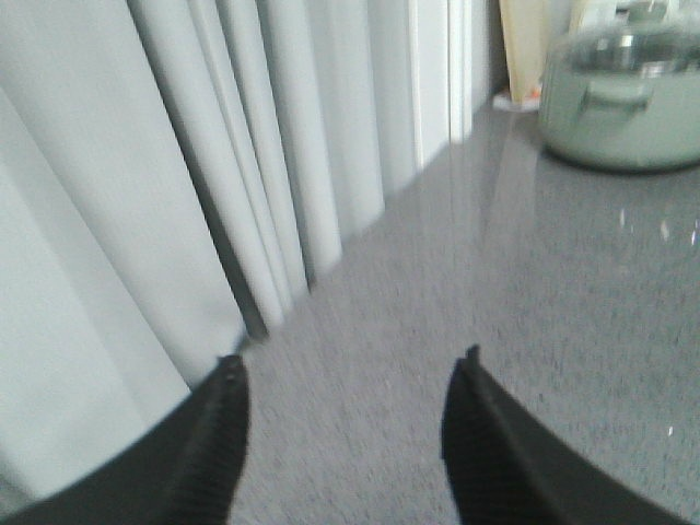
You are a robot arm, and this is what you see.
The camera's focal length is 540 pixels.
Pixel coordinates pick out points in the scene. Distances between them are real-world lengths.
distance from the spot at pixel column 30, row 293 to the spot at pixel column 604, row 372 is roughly 412 mm
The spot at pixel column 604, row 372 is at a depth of 436 mm.
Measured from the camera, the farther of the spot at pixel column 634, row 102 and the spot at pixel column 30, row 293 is the spot at pixel column 634, row 102.
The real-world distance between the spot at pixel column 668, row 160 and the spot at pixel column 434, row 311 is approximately 388 mm.
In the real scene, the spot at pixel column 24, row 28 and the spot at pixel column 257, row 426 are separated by 319 mm, point to point.
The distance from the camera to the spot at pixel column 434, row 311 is 530 mm.
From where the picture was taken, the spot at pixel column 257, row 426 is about 436 mm away.
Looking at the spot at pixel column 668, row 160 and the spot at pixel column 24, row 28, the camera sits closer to the spot at pixel column 24, row 28.
